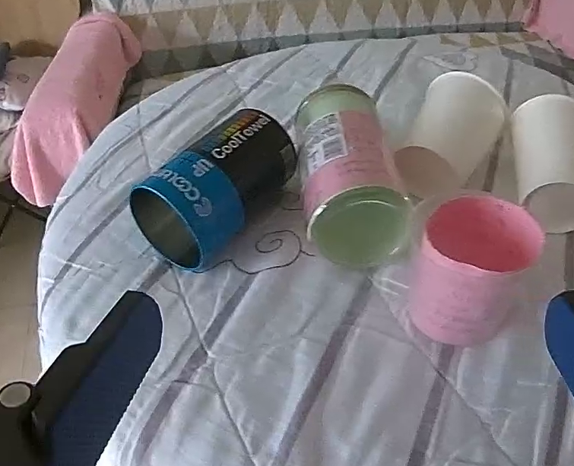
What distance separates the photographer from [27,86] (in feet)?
3.68

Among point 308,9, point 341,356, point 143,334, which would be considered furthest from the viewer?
point 308,9

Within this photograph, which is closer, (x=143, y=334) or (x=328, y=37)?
(x=143, y=334)

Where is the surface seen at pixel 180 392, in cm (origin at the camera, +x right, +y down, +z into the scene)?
(-5.8, 8.6, 23.8)

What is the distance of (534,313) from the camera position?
9.81 inches

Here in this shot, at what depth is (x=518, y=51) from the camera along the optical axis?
1270mm

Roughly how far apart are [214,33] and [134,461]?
1.29 m

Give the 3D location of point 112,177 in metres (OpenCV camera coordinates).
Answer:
(-0.149, -0.043, 0.377)

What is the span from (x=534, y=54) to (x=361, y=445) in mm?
1435

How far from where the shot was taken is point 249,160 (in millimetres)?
300

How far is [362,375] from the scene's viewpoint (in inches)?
9.36

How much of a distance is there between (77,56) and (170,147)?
2.493 feet

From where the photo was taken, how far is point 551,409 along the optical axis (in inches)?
8.04

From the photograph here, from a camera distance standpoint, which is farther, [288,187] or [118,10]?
[118,10]

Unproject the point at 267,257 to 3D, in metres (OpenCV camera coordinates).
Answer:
(-0.012, 0.016, 0.305)

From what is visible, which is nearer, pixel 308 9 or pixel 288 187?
pixel 288 187

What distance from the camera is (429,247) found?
216 mm

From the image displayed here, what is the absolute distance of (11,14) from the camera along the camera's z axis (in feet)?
3.99

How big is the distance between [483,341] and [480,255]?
51 mm

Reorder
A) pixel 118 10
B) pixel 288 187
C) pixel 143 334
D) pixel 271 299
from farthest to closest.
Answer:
pixel 118 10 → pixel 288 187 → pixel 271 299 → pixel 143 334

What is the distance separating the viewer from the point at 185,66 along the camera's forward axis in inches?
52.30

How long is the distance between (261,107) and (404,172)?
0.587ft

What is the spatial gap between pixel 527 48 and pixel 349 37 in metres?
0.59
